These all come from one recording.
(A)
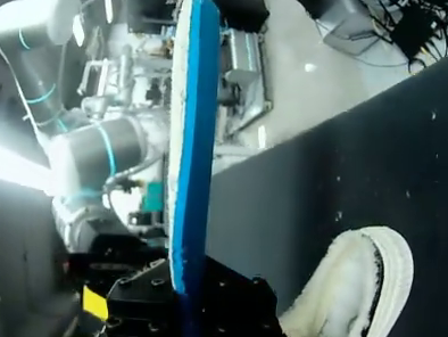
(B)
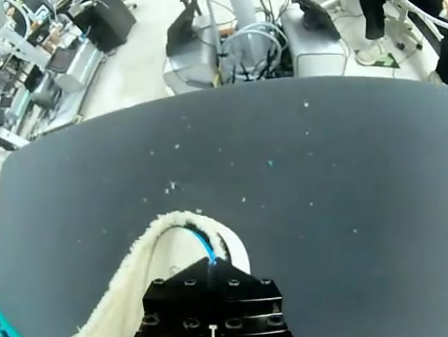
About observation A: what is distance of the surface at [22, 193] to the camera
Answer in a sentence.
From the look of it, the surface at [22, 193] is 293.8 cm from the camera.

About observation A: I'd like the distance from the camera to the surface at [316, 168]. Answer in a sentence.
The distance from the camera to the surface at [316, 168] comes out to 27.8 cm.

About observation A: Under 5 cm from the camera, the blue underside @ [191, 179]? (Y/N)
N

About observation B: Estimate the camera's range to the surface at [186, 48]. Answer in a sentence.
The image puts the surface at [186, 48] at a depth of 88.8 cm.

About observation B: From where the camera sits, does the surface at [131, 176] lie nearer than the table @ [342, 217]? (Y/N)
N

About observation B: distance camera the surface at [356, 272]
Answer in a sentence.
The estimated depth of the surface at [356, 272] from the camera is 13.1 cm.

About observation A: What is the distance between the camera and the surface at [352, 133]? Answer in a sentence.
Relative to the camera, the surface at [352, 133] sits at a depth of 22.3 cm.

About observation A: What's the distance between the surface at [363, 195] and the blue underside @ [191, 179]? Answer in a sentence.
The 3D distance between the surface at [363, 195] and the blue underside @ [191, 179] comes to 20.1 cm.

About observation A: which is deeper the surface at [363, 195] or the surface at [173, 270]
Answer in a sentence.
Of the surface at [363, 195] and the surface at [173, 270], the camera is farther from the surface at [363, 195].

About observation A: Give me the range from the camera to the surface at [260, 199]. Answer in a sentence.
The surface at [260, 199] is at a depth of 42.2 cm.

